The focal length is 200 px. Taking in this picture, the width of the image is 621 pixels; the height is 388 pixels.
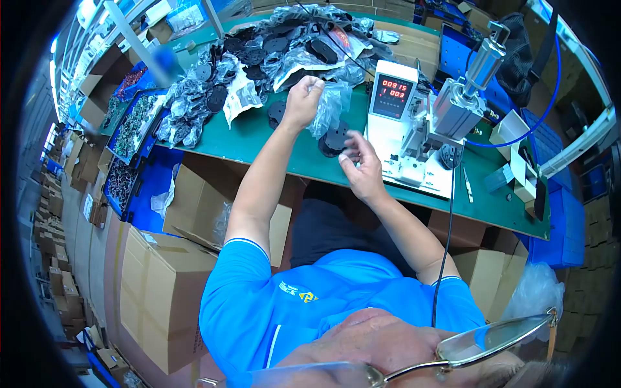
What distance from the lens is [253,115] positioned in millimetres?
641

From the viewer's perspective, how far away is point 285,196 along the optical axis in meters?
1.005

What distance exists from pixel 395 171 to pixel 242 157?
468 mm

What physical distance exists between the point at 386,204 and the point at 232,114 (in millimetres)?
535

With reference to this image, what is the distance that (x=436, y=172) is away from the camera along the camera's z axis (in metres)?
0.500

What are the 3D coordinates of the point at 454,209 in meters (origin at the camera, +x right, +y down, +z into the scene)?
(0.397, 0.053, 0.500)

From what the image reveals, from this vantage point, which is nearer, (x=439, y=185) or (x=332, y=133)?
(x=439, y=185)

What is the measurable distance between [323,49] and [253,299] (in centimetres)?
71.3

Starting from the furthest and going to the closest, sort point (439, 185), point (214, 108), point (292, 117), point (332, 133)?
point (214, 108)
point (332, 133)
point (439, 185)
point (292, 117)

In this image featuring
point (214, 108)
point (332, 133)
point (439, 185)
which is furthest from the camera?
point (214, 108)

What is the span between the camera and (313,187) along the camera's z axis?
2.491 ft

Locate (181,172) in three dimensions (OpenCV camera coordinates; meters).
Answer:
(-0.715, -0.099, 0.824)

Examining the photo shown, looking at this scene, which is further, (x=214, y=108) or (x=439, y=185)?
(x=214, y=108)

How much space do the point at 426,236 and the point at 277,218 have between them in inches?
25.50

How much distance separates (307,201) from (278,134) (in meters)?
0.393

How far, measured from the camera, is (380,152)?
0.555 m

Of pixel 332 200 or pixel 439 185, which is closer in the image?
pixel 439 185

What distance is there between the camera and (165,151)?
982mm

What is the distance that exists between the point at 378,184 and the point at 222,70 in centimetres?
71.2

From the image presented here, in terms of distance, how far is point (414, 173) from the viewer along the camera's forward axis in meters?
0.473

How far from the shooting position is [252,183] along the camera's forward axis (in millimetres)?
390

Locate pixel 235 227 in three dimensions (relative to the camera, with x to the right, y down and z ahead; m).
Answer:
(-0.175, 0.072, 0.371)

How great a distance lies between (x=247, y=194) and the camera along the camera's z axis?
0.387 metres
